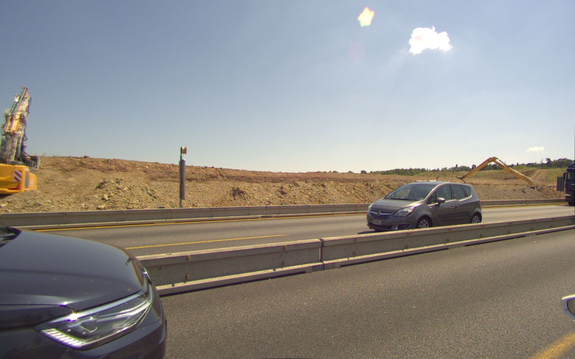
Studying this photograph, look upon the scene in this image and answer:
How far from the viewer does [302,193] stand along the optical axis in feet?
66.2

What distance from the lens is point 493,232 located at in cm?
826

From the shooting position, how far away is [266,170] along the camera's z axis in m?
45.3

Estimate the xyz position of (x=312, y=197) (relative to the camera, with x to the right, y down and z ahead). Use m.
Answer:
(1.54, 1.04, 20.08)

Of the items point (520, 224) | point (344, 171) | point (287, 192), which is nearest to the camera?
point (520, 224)

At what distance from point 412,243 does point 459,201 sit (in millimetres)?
3690

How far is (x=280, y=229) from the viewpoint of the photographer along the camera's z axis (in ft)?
29.4

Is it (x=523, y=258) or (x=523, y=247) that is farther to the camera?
(x=523, y=247)

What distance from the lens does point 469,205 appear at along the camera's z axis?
9.43 metres

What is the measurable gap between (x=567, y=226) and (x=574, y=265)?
23.0 feet

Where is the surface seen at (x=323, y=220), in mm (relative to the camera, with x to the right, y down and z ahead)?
(1265, 1396, 10902)

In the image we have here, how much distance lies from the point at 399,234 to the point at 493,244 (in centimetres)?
296

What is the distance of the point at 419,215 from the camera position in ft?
27.3

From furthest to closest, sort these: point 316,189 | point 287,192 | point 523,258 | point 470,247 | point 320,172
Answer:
point 320,172
point 316,189
point 287,192
point 470,247
point 523,258

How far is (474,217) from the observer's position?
9604 mm

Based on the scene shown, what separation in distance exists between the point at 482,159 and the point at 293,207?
71205mm

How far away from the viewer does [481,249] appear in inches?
264

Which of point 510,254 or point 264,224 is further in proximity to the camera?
point 264,224

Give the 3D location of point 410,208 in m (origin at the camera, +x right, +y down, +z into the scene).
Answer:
(3.46, 0.75, 8.45)

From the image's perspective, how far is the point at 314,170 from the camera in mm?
50507

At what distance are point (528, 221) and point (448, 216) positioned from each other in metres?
2.98

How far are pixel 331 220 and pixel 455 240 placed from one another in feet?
15.7

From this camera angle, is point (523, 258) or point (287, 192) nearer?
point (523, 258)
